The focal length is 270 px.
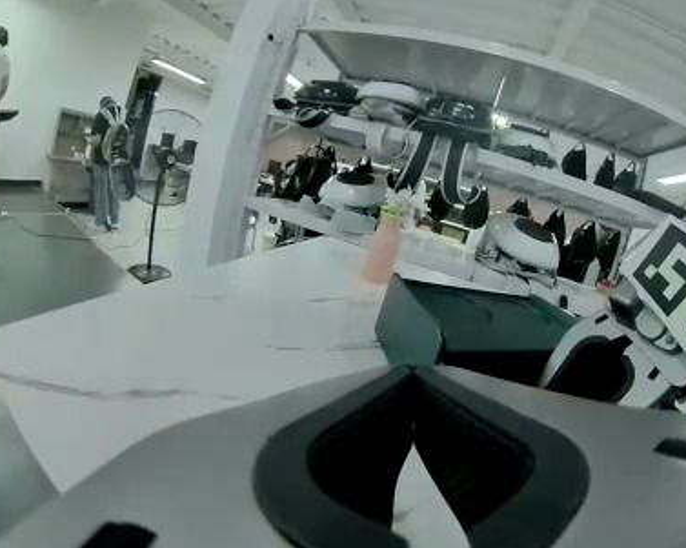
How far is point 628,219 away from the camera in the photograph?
2.419 ft

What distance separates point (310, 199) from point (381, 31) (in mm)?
751

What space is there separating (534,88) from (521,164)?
455 millimetres

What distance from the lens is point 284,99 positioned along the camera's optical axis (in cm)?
100.8

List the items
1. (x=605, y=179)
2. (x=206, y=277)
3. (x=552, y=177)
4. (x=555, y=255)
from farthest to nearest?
1. (x=605, y=179)
2. (x=555, y=255)
3. (x=552, y=177)
4. (x=206, y=277)

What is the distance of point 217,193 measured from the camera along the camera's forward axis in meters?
1.146

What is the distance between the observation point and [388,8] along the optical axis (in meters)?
1.768

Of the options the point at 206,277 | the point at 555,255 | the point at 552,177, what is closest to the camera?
the point at 206,277

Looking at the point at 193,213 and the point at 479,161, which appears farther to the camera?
the point at 193,213

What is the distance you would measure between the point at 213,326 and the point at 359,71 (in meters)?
1.605

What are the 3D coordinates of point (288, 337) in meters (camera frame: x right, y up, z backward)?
(-0.058, -0.067, -0.296)

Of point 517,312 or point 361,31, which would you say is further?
point 361,31

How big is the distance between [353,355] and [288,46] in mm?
1343

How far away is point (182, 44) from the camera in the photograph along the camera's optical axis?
3.222m

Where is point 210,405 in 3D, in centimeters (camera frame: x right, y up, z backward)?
(-9.9, -9.6, -19.6)

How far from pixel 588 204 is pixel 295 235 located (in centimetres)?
166.0

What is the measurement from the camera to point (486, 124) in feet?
2.581

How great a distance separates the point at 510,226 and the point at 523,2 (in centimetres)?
181.2

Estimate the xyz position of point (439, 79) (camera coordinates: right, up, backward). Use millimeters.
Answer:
(438, 966, -1088)

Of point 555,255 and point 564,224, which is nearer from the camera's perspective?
point 555,255

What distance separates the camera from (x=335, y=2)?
5.709 feet

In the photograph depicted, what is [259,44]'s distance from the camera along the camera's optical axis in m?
0.945

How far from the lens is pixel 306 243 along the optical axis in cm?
63.8
